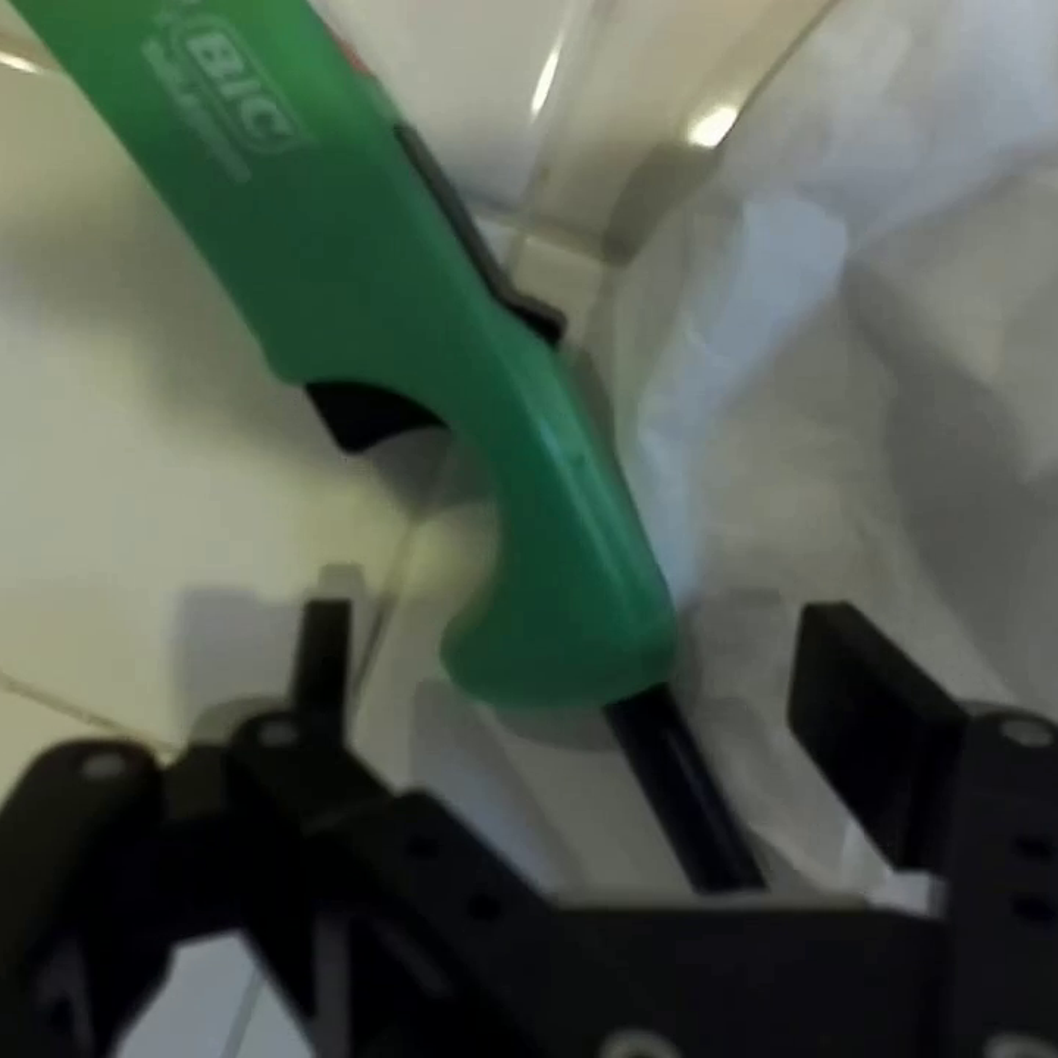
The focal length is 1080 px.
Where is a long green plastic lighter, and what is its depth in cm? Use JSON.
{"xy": [256, 127], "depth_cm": 14.5}
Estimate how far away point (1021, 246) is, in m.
0.146
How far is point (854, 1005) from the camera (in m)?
0.084
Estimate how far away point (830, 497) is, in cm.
16.1
